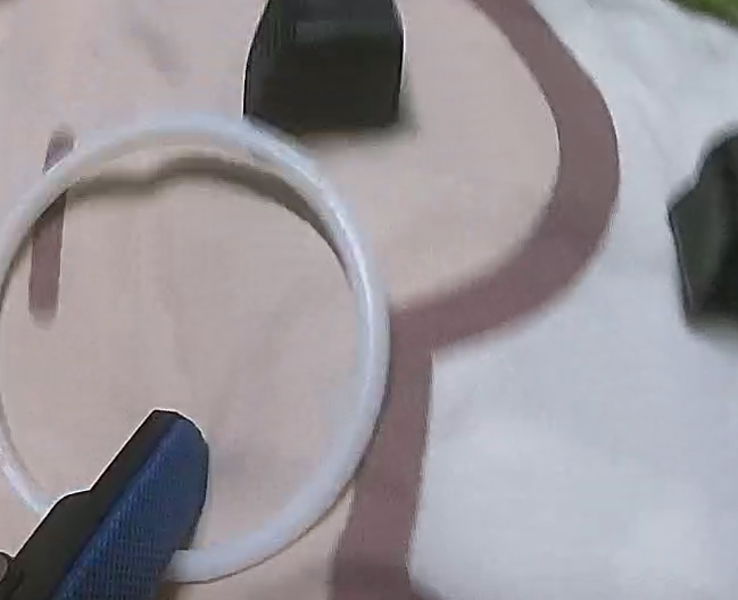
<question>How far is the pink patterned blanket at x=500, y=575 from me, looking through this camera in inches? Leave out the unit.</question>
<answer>3.9</answer>
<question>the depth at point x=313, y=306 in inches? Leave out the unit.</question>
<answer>4.7</answer>
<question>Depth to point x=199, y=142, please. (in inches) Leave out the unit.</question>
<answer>5.3</answer>
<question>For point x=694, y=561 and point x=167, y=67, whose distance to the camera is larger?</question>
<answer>point x=167, y=67</answer>
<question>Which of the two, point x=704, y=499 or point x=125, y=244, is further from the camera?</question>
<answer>point x=125, y=244</answer>
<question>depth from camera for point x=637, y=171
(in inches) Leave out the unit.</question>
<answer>4.9</answer>
